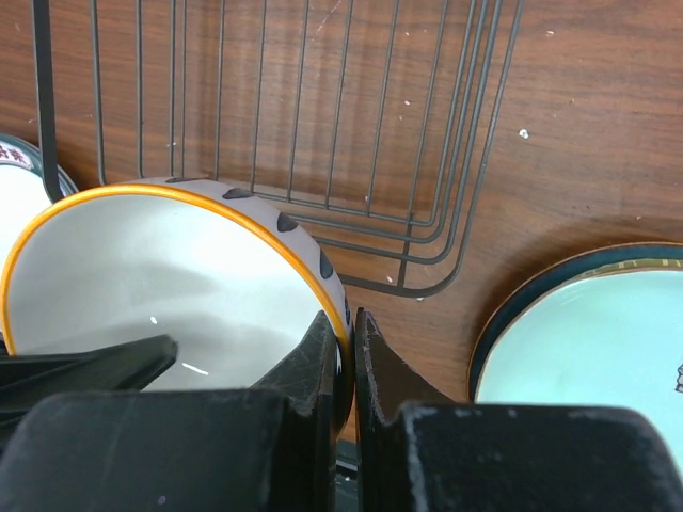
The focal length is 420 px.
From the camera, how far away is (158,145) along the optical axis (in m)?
0.353

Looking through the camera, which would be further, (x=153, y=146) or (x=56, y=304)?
(x=153, y=146)

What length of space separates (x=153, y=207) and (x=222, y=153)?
8.55 inches

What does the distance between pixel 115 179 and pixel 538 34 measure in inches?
13.95

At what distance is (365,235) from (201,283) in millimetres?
181

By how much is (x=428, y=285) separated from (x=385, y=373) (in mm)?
246

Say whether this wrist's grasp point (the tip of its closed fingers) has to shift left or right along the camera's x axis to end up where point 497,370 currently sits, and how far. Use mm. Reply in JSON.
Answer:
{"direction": "right", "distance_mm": 100}

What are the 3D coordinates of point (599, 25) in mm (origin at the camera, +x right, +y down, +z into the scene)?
(152, -145, 253)

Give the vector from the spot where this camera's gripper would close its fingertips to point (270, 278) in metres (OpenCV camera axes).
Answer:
(-0.028, -0.012, 0.006)

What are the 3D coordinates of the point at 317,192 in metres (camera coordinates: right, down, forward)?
(-0.025, -0.055, 0.328)

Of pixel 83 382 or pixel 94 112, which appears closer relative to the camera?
pixel 83 382

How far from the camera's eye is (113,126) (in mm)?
360

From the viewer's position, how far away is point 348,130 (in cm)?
30.9

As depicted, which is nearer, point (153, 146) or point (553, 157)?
point (553, 157)

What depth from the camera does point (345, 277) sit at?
339 mm

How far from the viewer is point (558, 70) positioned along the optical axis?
0.265 m

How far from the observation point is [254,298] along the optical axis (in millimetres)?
162

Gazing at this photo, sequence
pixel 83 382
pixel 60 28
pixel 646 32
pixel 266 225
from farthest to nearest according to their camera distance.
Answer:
pixel 60 28, pixel 646 32, pixel 83 382, pixel 266 225

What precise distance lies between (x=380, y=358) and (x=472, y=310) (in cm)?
24.5

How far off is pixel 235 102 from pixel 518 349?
0.900 ft

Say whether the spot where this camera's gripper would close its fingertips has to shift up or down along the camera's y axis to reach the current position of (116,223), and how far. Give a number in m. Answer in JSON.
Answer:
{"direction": "up", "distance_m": 0.031}

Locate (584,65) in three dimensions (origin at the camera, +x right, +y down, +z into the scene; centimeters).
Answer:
(14.7, -12.4, 26.0)

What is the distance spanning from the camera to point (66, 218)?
12.5 cm

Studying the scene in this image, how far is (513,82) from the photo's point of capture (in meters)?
0.273

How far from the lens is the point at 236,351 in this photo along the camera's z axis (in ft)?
0.565

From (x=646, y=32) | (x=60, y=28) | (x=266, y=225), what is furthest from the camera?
(x=60, y=28)

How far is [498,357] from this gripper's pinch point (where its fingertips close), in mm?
165
